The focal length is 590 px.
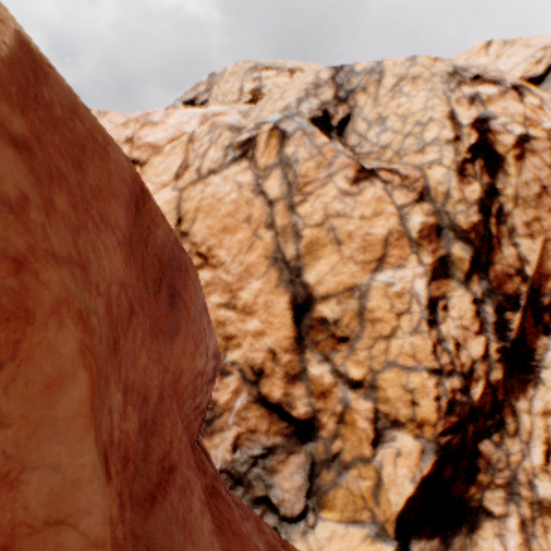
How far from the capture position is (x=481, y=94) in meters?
23.5

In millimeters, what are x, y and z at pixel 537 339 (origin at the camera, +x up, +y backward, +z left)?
(-2454, -22308, -9106)

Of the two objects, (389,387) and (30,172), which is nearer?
(30,172)

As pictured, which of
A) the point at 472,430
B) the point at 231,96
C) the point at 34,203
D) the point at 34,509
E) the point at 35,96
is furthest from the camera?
the point at 231,96

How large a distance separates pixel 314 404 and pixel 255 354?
2782 mm

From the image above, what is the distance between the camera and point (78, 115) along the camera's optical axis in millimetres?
2919

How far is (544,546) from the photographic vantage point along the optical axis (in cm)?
1916

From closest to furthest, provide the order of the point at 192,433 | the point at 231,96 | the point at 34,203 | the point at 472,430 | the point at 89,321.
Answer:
the point at 34,203 → the point at 89,321 → the point at 192,433 → the point at 472,430 → the point at 231,96

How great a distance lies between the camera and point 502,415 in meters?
20.2

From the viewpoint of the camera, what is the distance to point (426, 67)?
77.9 feet

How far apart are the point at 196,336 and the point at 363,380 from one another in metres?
16.8

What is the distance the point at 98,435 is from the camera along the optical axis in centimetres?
212

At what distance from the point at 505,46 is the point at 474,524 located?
59.0 meters

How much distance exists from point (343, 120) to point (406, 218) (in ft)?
16.6

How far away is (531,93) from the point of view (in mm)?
24941

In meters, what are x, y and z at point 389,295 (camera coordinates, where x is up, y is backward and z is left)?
(-0.80, -20.51, -3.69)

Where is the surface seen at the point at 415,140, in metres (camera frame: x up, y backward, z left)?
(4.55, -22.48, -4.74)

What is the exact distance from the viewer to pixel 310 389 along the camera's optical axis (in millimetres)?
20765

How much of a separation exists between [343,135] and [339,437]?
1128cm

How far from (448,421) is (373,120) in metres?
11.3

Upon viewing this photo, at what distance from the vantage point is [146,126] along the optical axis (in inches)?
1021

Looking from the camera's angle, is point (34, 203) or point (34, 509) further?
point (34, 203)

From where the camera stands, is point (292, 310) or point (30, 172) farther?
point (292, 310)
